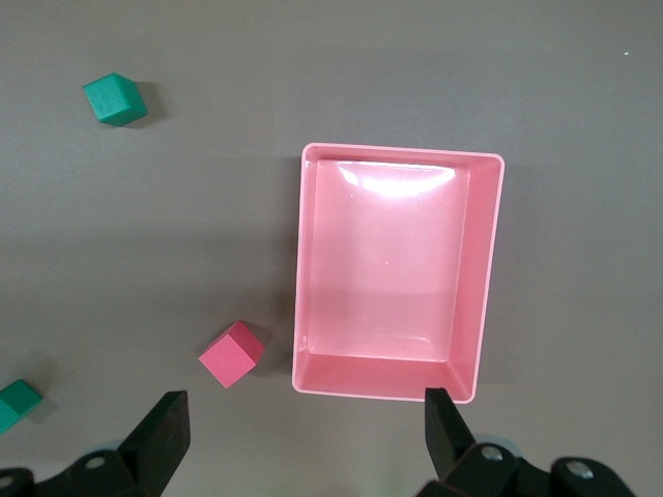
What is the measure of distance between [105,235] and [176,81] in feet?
0.83

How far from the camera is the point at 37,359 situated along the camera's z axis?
0.64 meters

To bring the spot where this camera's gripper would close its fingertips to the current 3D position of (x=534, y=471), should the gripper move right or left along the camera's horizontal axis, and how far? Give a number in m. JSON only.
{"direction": "right", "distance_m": 0.064}

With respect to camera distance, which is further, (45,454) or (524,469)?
(45,454)

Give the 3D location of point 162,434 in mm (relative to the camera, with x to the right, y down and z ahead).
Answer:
(-54, 58, 125)

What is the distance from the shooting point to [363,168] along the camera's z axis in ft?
1.87

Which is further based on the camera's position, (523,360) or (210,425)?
(210,425)

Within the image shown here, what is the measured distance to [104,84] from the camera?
520 mm

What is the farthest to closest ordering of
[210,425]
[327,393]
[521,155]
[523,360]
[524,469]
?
[210,425] > [523,360] > [521,155] > [327,393] > [524,469]

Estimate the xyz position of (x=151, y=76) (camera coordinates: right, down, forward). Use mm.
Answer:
(-258, -246, 562)

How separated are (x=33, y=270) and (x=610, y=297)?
880mm

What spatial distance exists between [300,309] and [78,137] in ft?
1.35

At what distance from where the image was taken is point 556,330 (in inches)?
23.72

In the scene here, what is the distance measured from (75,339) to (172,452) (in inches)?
24.49

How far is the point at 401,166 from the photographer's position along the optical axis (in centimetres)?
56.8

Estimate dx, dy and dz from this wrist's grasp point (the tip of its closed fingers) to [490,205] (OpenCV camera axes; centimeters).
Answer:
(20.4, -11.5, 33.0)

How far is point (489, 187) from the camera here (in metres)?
0.50

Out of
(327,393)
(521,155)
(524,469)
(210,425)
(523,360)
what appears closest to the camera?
(524,469)

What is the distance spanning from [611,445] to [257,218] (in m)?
0.66

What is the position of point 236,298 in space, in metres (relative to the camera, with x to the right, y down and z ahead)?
(-0.149, 0.074, 0.614)

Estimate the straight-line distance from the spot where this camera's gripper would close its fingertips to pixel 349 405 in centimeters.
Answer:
51.0

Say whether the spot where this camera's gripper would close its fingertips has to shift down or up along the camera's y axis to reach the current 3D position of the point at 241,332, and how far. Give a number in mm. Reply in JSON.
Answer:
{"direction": "down", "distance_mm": 64}

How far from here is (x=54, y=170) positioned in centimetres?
59.0

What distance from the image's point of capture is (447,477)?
92 mm

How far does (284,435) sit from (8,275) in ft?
1.65

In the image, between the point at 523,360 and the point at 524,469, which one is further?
the point at 523,360

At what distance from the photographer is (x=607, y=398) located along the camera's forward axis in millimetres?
618
